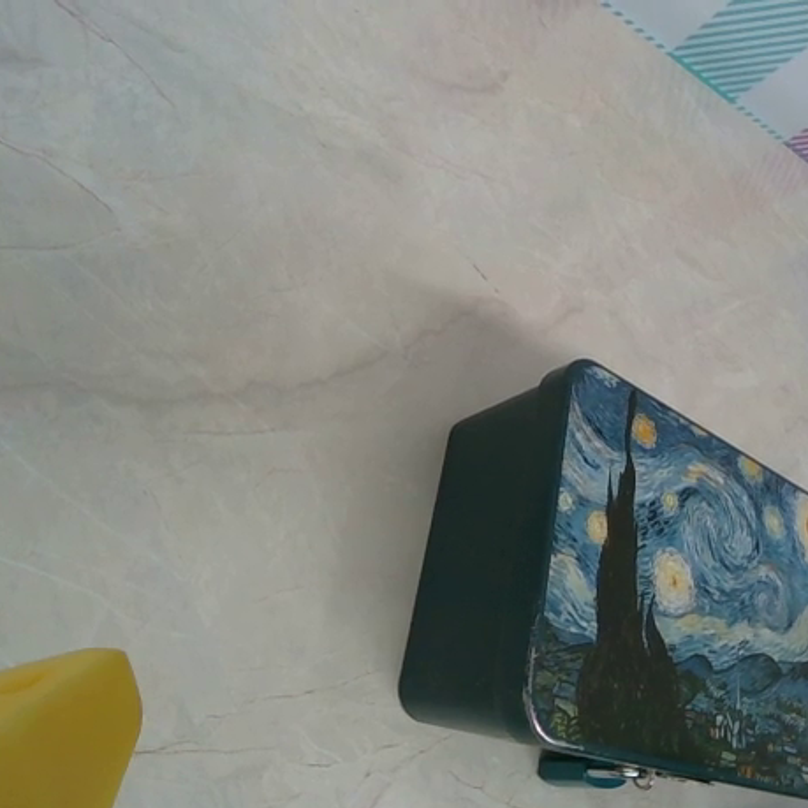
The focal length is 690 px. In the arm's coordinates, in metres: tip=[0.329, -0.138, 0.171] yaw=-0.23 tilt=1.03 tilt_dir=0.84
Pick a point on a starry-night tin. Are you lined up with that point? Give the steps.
Starry-night tin: pixel (682, 564)
Going straight down, the gripper lands at: (158, 702)
Error right in the image ~ 0.151 m
Error up in the image ~ 0.047 m
Image right, in the arm's axes = (cos(yaw), sin(yaw)) = (cos(-0.23), sin(-0.23)) = (0.974, -0.228)
Image up, in the arm's axes = (-sin(yaw), cos(yaw)) = (0.228, 0.974)
Move = error right * image right + error up * image up = 0.151 * (0.974, -0.228) + 0.047 * (0.228, 0.974) = (0.158, 0.011) m
Goal = tip + move = (0.329, -0.138) + (0.158, 0.011) = (0.487, -0.127) m
Length of the move = sqrt(0.158**2 + 0.011**2) = 0.158 m
Lined up (within 0.02 m)? 0.158 >= 0.02, so no
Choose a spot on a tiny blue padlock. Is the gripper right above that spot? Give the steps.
Tiny blue padlock: pixel (572, 771)
Going straight down, the gripper lands at: (158, 702)
Error right in the image ~ 0.151 m
Error up in the image ~ -0.024 m
Image right, in the arm's axes = (cos(yaw), sin(yaw)) = (cos(-0.23), sin(-0.23)) = (0.974, -0.228)
Image up, in the arm's axes = (-sin(yaw), cos(yaw)) = (0.228, 0.974)
Move = error right * image right + error up * image up = 0.151 * (0.974, -0.228) + (-0.024) * (0.228, 0.974) = (0.142, -0.058) m
Goal = tip + move = (0.329, -0.138) + (0.142, -0.058) = (0.471, -0.196) m
Length of the move = sqrt(0.142**2 + (-0.058)**2) = 0.153 m
Lined up (within 0.02 m)? 0.153 >= 0.02, so no
